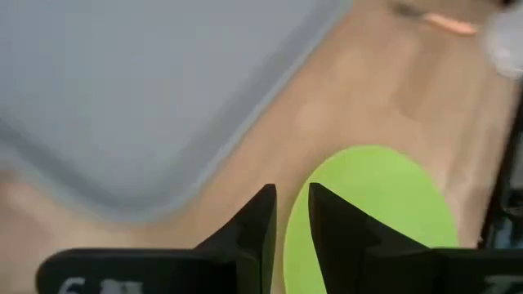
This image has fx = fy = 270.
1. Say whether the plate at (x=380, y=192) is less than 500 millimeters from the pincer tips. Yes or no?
yes
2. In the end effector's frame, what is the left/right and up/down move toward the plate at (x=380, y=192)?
133 millimeters right and 106 millimeters down
